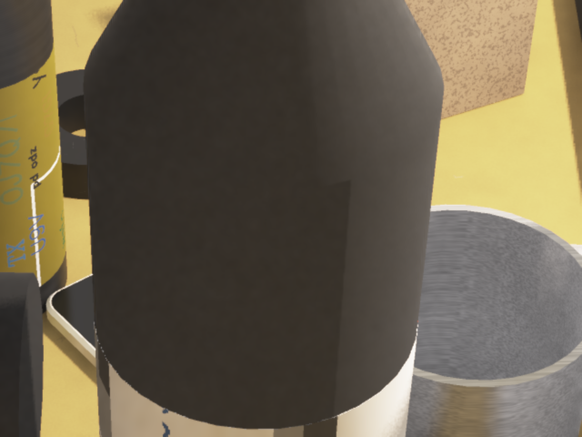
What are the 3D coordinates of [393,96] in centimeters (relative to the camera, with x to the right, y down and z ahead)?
(2.4, -2.8, 40.2)

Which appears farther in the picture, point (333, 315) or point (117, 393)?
point (117, 393)

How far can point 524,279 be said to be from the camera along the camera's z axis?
619mm

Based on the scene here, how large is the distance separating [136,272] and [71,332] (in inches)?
10.38

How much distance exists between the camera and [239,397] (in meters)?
0.435

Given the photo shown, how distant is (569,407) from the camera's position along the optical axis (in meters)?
0.570

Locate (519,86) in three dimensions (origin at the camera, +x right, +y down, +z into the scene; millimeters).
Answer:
(108, -62, 822)

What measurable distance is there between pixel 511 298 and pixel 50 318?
0.186 m

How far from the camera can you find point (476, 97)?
31.96 inches

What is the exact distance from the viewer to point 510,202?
0.764 metres

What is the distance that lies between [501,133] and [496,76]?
0.091 feet

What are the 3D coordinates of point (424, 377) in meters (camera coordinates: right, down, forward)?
(0.042, 0.050, 0.545)

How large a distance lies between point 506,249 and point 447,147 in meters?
0.182

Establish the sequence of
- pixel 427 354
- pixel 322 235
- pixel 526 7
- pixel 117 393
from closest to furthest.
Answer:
1. pixel 322 235
2. pixel 117 393
3. pixel 427 354
4. pixel 526 7

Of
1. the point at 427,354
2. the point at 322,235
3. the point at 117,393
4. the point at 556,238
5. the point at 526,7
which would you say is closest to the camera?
the point at 322,235

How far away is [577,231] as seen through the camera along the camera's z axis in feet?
2.462

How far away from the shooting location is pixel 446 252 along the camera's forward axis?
62.2cm

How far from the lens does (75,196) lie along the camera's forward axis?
2.473ft

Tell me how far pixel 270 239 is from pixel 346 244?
0.063ft

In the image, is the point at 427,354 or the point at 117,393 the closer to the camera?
the point at 117,393

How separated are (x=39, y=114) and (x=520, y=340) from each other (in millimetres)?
194

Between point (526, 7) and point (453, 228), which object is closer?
point (453, 228)

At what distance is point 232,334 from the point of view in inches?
16.59
